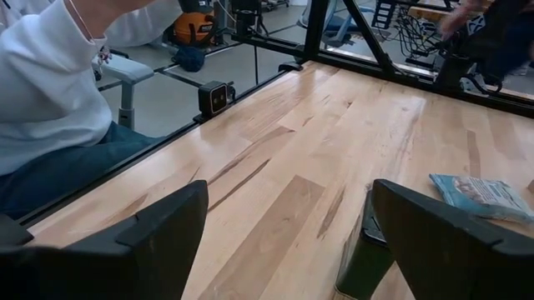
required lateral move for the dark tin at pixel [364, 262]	Right.
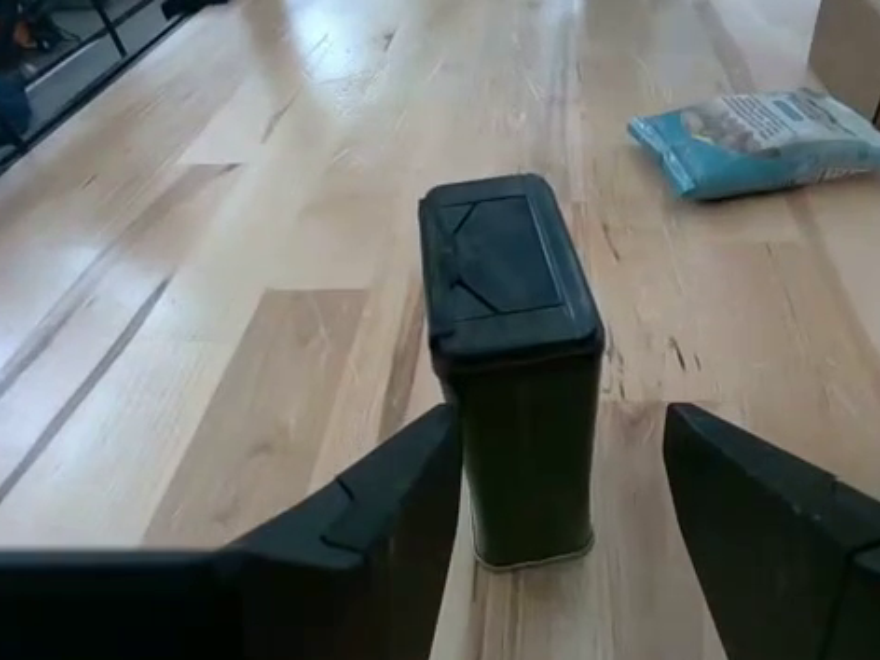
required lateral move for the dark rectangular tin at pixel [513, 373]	Left.
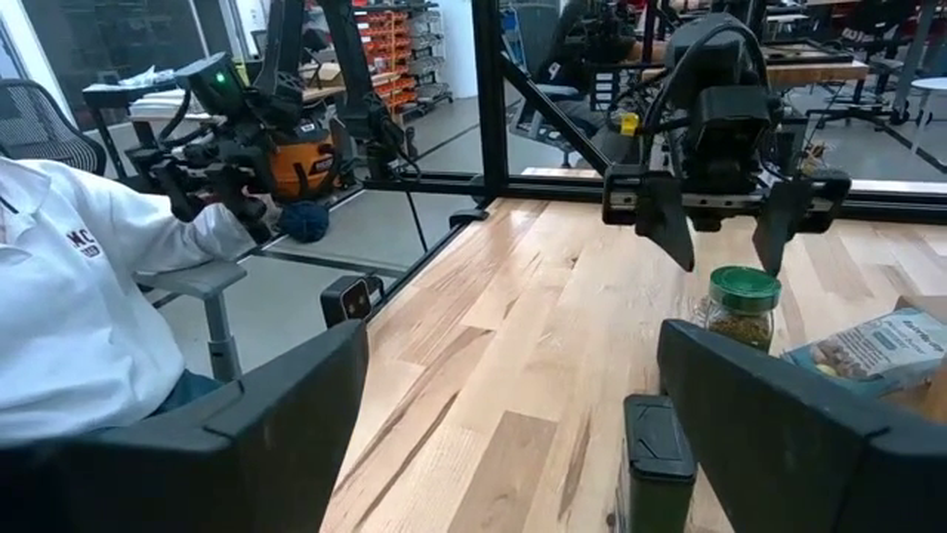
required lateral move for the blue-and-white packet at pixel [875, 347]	Right.
